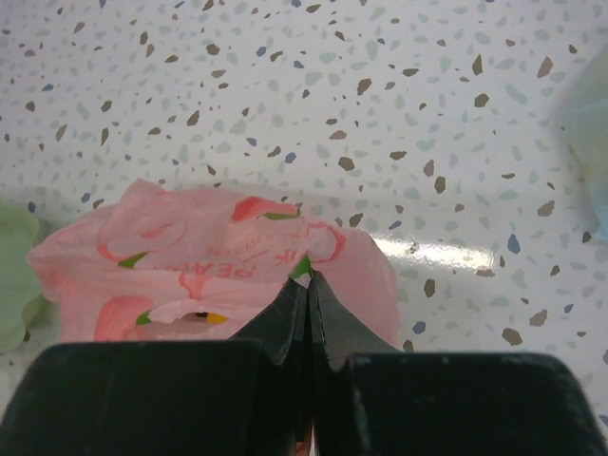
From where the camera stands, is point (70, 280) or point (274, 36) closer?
point (70, 280)
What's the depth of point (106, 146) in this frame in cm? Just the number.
52.0
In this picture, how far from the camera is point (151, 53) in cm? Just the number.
52.8
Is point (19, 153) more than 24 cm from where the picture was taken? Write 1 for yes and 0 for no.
1
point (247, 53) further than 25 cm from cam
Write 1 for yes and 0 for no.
1
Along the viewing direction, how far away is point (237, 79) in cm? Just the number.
49.8
